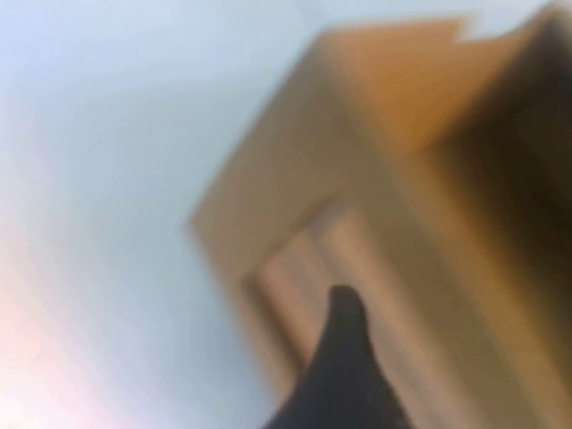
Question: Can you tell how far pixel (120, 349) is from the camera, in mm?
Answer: Roughly 369 mm.

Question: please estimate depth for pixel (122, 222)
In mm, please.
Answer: About 427 mm.

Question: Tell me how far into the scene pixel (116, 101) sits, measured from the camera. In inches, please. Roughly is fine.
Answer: It's roughly 18 in from the lens.

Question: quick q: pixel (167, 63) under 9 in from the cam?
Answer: Nope.

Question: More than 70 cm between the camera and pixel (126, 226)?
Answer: Nope.

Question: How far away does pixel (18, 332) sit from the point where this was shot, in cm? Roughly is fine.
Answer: About 34 cm.

